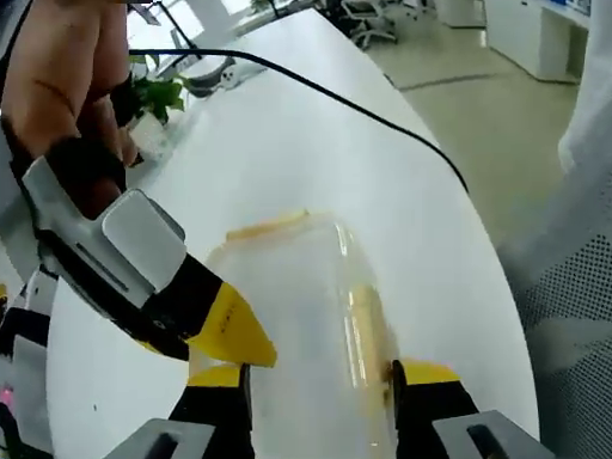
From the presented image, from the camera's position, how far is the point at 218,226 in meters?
0.306

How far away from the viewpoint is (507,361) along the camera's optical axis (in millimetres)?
121

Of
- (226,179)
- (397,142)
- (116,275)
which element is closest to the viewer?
(116,275)

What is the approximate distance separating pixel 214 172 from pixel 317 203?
0.673 feet

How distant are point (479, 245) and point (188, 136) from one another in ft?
1.954

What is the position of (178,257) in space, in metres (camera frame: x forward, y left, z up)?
(0.080, 0.044, -0.009)

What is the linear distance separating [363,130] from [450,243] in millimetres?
180

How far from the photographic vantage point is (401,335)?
0.167 meters

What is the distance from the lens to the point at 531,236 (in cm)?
13.5

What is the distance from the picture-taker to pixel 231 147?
400 millimetres

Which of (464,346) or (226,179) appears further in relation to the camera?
(226,179)

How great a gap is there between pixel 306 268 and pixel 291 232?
44mm

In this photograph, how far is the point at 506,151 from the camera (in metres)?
1.015

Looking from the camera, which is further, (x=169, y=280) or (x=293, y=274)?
(x=293, y=274)

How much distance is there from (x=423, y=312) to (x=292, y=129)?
301 millimetres

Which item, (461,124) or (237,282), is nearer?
(237,282)

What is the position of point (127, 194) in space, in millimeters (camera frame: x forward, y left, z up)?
(69, 59, 13)

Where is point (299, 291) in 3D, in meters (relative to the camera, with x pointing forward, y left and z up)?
(0.218, 0.006, -0.054)

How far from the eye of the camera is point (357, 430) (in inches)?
5.48

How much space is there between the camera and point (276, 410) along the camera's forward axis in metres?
0.169

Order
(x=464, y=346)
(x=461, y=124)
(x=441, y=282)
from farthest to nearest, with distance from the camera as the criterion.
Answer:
1. (x=461, y=124)
2. (x=441, y=282)
3. (x=464, y=346)

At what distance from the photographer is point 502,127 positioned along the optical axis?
109.5 cm

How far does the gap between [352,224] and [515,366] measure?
190 mm
